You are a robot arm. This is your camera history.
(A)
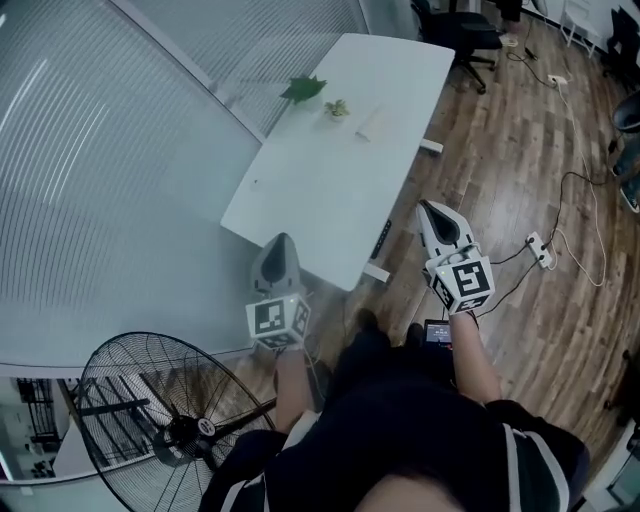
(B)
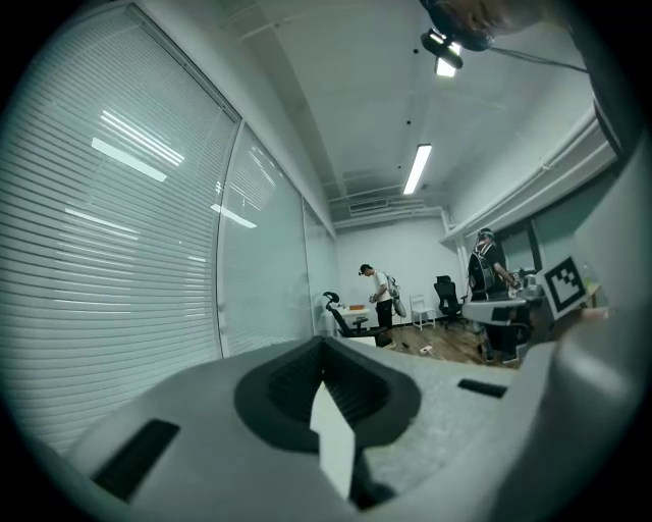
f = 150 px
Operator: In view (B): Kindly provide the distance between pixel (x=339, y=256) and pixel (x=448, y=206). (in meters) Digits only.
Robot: 3.17
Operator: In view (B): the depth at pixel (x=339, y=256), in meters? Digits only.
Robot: 3.89
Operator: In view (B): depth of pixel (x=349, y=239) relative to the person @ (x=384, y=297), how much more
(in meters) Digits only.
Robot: 1.50
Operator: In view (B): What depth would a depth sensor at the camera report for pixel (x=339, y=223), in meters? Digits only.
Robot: 3.63
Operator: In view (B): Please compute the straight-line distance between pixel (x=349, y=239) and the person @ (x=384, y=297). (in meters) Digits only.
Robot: 1.93
